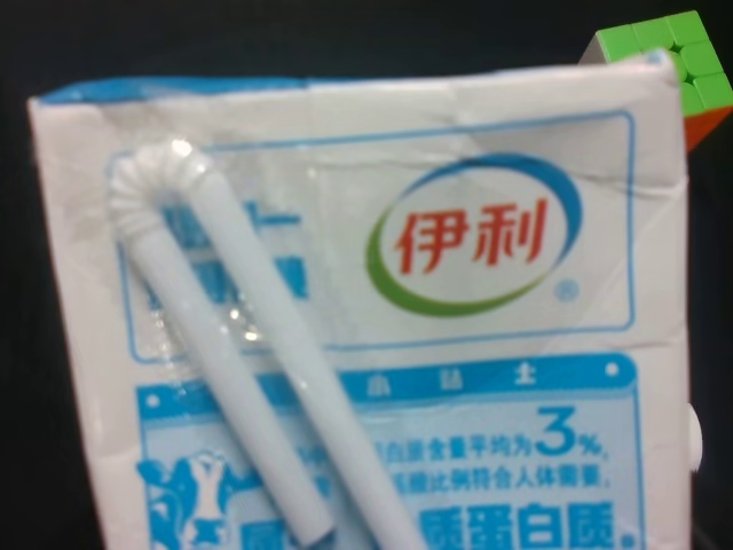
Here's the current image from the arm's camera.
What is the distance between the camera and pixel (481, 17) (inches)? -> 16.5
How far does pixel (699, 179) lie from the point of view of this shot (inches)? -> 17.1
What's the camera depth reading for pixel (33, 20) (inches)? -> 15.4
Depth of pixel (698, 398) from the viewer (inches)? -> 15.5
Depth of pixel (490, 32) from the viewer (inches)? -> 16.5
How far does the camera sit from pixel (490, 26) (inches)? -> 16.5
